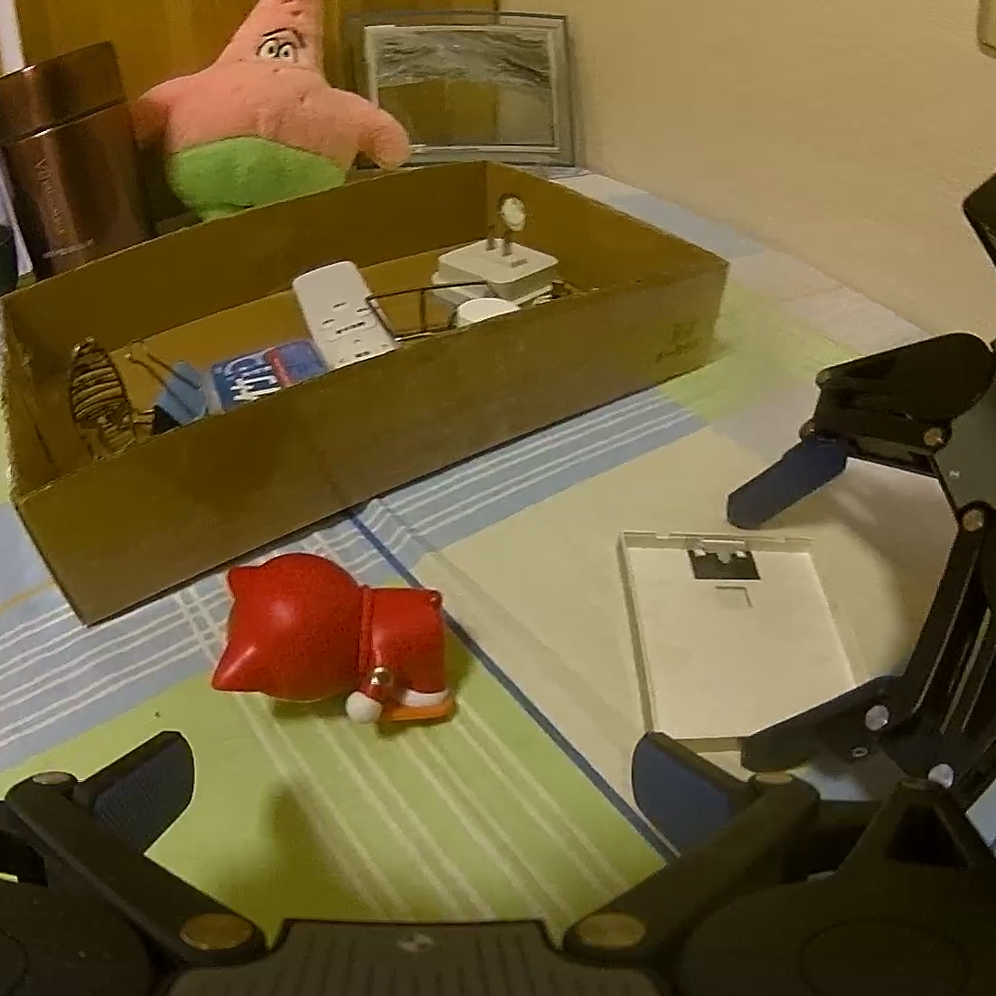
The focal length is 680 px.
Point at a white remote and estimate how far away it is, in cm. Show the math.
Location: (342, 313)
Edges: (307, 328), (374, 301)
Span in pixels = √((374 - 307)² + (328 - 301)²) = 72 px
Real span ≈ 3.8 cm
Depth = focal length × real span / span in pixels = 680 × 3.8 / 72 = 35.9 cm
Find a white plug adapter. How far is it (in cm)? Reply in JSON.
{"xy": [496, 267], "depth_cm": 35.3}
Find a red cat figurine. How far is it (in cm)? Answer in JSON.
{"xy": [333, 652], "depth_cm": 18.9}
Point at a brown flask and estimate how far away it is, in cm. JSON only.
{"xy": [66, 173], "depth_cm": 38.1}
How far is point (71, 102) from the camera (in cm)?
34.9
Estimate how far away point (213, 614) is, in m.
0.23
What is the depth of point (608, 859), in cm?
17.4
